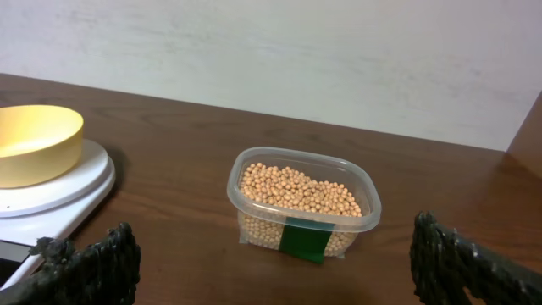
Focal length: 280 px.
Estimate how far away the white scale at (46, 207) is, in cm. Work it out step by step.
Physical size ≈ 6.9 cm
Edge pixels: (20, 188), (68, 234)
Size in pixels = √((68 - 20)² + (234 - 188)²) = 66 px
Distance from the camera = focal length × physical size / size in pixels = 280 × 6.9 / 66 = 29.3 cm
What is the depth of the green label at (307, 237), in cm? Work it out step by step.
Physical size ≈ 4.6 cm
Edge pixels: (282, 231), (326, 243)
Size in pixels = √((326 - 282)² + (243 - 231)²) = 46 px
Distance from the camera = focal length × physical size / size in pixels = 280 × 4.6 / 46 = 28.0 cm
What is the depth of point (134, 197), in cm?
34.2
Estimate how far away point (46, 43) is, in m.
0.567
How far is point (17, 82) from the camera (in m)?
0.584
